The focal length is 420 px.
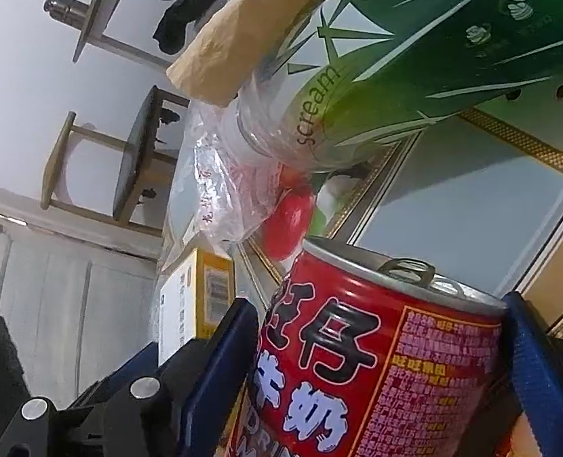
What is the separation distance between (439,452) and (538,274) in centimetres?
6.0

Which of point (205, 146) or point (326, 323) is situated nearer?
point (326, 323)

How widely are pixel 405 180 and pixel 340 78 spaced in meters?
0.060

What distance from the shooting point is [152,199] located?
1.465m

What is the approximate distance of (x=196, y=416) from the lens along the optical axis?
78 millimetres

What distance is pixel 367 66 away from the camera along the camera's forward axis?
0.372 ft

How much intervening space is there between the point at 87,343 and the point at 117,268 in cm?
37.4

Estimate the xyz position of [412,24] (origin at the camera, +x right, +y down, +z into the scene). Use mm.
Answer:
(32, -54, 96)

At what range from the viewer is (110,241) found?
1700mm

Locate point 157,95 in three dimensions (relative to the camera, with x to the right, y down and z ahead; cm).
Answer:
(-45.4, -45.4, 138.4)

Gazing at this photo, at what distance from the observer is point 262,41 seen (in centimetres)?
13.1

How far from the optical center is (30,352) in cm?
155.6

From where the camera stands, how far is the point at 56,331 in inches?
64.73

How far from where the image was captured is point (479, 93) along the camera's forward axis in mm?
105

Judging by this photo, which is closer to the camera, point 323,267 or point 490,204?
point 323,267

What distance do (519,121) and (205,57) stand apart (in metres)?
0.111

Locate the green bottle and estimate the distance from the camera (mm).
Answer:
(514, 2), 73 mm

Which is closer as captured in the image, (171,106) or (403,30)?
(403,30)
